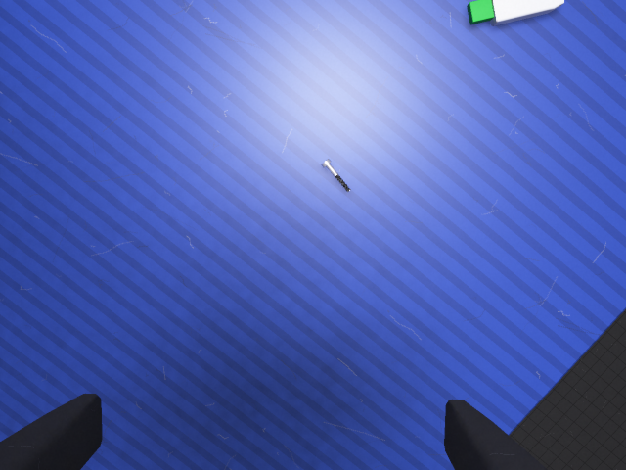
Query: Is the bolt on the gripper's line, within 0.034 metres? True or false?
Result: False.
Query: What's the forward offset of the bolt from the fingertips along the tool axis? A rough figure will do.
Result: Approx. 0.16 metres.
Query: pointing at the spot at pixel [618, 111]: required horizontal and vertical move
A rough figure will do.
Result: Right by 0.18 metres, up by 0.10 metres.
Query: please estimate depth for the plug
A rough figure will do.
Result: Approx. 0.26 metres.
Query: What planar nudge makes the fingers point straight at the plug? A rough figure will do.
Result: Right by 0.11 metres, up by 0.15 metres.
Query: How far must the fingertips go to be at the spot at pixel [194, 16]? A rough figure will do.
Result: Approx. 0.23 metres.
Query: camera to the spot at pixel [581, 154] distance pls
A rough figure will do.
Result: Approx. 0.27 metres.
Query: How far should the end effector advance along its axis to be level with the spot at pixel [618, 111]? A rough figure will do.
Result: Approx. 0.16 metres.
